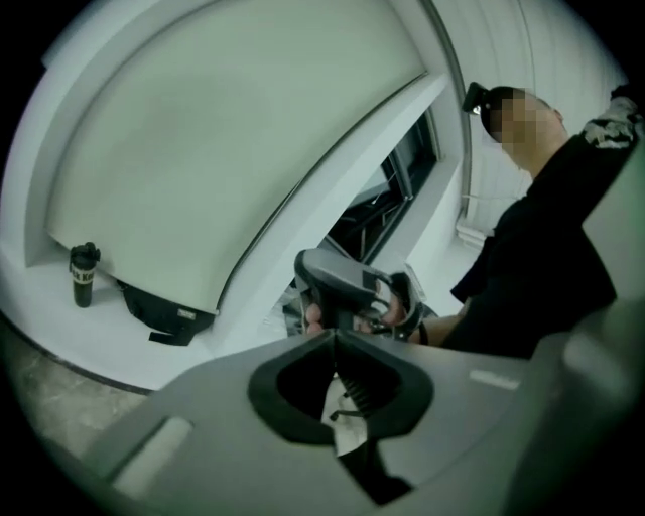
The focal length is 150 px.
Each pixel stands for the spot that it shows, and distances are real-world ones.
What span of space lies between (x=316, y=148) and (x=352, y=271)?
53.2 cm

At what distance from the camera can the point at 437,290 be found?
1.890 meters

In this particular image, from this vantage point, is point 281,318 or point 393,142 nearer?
point 393,142

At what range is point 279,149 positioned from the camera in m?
0.406

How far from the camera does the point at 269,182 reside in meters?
0.440

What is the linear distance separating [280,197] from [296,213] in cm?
9.4

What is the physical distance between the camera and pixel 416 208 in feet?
3.559

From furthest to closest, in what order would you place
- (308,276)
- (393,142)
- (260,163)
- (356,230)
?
(356,230)
(393,142)
(260,163)
(308,276)

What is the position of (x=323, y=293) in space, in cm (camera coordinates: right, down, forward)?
(-0.4, 3.2, 12.5)

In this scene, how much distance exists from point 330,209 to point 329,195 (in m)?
0.043

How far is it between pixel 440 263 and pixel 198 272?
2.685 meters

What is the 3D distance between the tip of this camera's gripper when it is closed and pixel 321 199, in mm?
382

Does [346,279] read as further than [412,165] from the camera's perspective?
No

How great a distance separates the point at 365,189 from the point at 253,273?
131.7cm

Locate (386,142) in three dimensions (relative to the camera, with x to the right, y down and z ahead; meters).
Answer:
(0.212, -0.409, 0.451)

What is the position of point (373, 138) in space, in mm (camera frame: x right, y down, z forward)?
(155, -400, 428)

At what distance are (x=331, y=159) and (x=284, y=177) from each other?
18.3cm

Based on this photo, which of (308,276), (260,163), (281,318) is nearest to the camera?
(308,276)

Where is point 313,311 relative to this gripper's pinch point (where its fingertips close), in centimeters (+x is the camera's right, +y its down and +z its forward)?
(-2.0, -0.3, 2.2)

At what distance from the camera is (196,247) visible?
1.234 feet

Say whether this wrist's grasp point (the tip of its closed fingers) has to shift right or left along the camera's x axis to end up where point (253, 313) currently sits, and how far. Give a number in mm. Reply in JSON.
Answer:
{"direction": "left", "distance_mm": 243}

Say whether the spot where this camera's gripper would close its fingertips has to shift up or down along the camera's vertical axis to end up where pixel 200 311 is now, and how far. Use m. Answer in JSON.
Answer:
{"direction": "down", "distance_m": 0.151}

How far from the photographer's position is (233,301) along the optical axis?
465 mm

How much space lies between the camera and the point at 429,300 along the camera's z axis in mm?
1900

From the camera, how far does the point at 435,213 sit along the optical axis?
3.303 ft

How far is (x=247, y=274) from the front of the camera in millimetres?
478

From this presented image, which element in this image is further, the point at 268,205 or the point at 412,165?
the point at 412,165
